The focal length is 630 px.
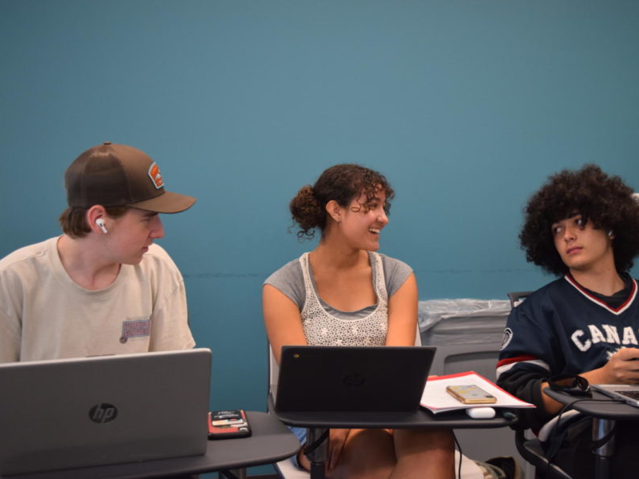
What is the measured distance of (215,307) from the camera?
2.74m

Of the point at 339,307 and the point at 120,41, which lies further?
the point at 120,41

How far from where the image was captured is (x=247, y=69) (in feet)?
8.91

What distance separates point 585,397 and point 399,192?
4.83 feet

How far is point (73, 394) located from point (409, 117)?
211 centimetres

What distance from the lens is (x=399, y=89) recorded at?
112 inches

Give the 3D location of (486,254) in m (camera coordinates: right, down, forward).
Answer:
(0.79, 0.07, 2.95)

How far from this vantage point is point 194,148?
269cm

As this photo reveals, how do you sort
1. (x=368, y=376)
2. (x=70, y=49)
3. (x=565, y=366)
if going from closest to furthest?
(x=368, y=376), (x=565, y=366), (x=70, y=49)

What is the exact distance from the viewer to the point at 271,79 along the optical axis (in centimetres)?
274

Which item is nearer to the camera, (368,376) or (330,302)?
(368,376)

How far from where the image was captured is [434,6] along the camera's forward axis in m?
2.87

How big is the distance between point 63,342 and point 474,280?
192 cm

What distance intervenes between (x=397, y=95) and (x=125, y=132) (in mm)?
1198

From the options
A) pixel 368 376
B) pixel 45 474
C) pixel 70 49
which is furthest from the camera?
pixel 70 49

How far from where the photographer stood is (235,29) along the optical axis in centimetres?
270

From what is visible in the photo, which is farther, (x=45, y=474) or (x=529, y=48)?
(x=529, y=48)

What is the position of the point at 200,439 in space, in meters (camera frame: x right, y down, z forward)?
(-0.23, 0.39, 1.22)

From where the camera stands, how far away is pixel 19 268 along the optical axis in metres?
1.59

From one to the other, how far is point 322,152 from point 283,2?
664 millimetres

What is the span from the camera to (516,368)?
5.98 ft

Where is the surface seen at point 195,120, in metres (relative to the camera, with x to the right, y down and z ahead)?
(-0.53, -0.51, 2.68)

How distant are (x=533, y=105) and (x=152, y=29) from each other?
5.78 feet
